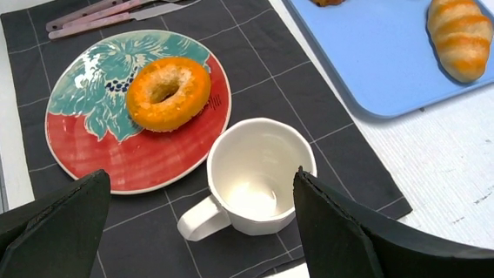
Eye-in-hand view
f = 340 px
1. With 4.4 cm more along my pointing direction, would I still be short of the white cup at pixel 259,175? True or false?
True.
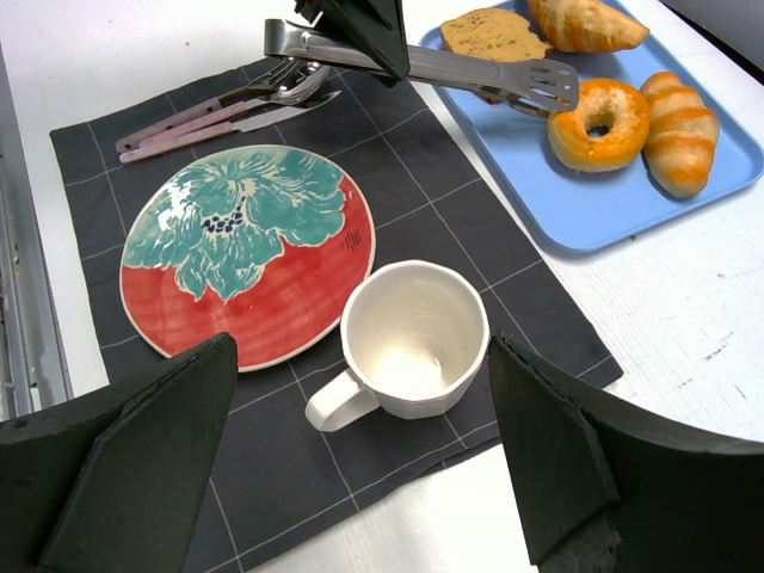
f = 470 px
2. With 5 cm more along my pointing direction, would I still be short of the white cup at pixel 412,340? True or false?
True.
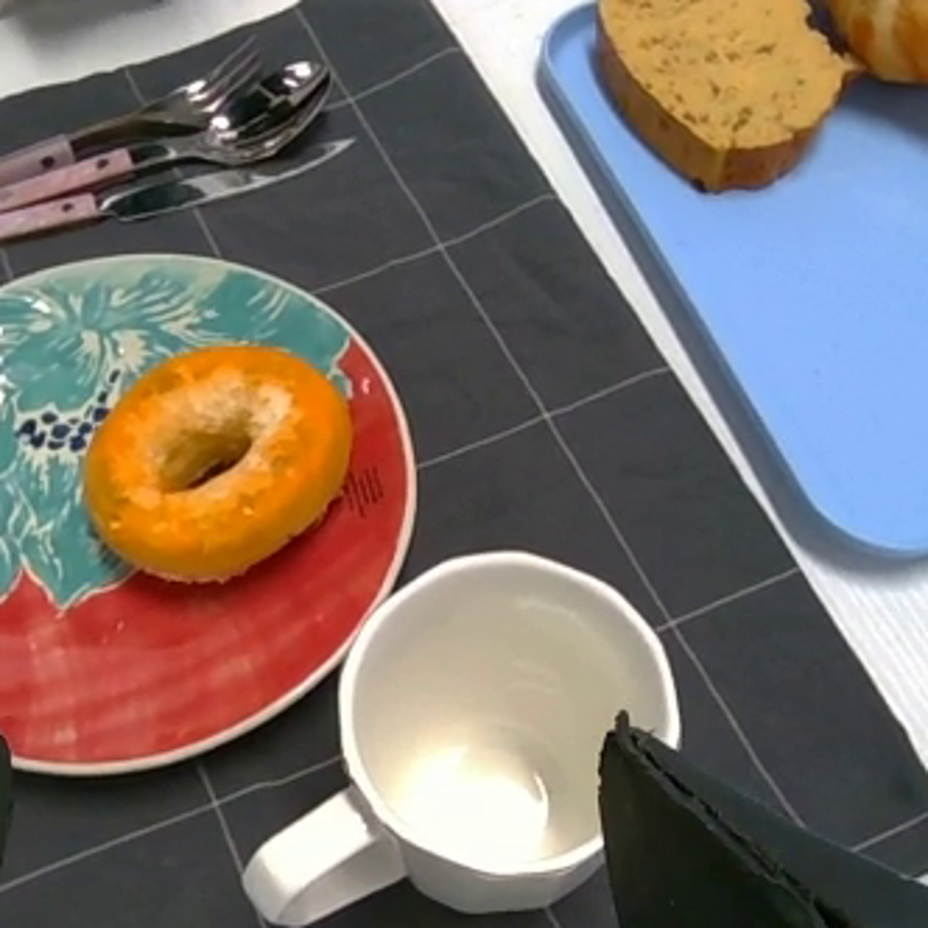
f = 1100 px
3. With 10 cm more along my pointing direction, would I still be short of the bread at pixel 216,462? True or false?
True.
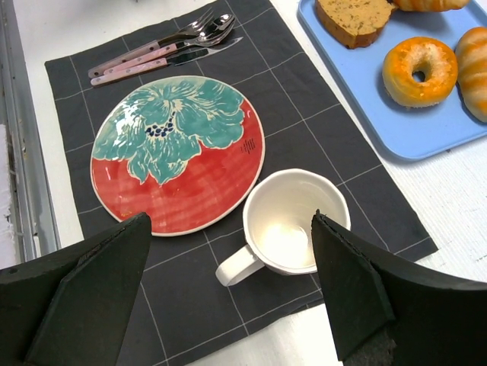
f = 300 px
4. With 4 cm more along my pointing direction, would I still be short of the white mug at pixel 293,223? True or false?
True.
